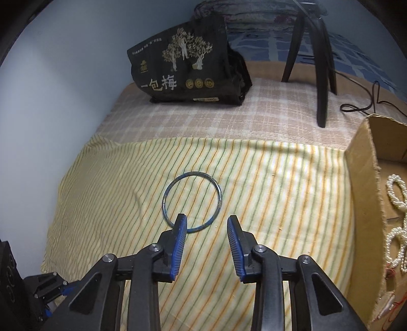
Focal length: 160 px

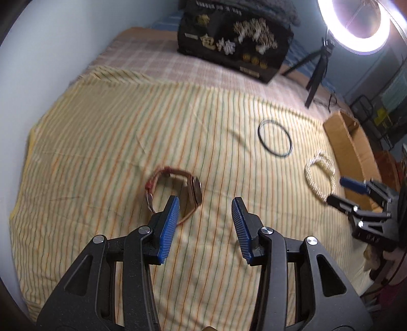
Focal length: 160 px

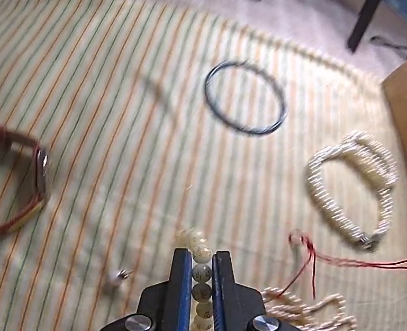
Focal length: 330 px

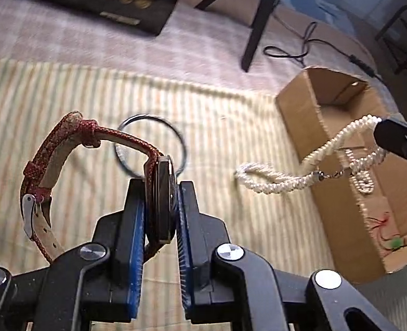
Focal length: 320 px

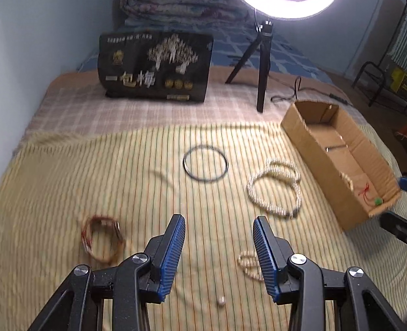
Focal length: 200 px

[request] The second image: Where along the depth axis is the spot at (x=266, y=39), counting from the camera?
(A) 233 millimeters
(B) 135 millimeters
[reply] A
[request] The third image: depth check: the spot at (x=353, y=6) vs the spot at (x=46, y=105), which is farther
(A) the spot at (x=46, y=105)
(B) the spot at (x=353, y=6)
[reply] B
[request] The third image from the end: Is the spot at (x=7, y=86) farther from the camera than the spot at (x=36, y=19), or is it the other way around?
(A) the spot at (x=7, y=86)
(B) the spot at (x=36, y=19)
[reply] B
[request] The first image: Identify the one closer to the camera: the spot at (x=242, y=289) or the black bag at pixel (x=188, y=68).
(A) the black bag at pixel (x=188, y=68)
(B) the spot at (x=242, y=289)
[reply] B
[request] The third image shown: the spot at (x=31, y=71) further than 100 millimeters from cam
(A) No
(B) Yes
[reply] B
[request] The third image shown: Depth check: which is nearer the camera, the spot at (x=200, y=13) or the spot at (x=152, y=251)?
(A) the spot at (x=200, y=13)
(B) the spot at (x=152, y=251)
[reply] B
